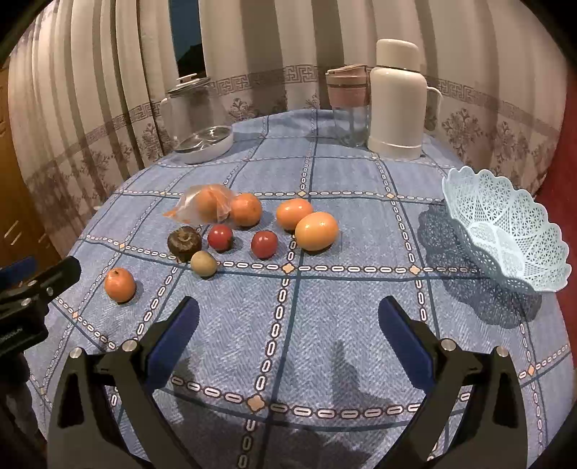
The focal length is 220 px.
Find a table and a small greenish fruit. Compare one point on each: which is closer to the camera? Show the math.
Table: at (324, 324), depth ≈ 16.6 cm
Small greenish fruit: at (204, 264), depth ≈ 20.7 cm
Compare the depths: 16.6 < 20.7
Closer to the camera: table
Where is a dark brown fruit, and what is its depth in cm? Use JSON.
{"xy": [184, 242], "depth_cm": 23.1}
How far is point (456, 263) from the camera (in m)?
0.19
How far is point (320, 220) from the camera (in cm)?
21.3
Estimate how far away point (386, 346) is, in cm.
14.3
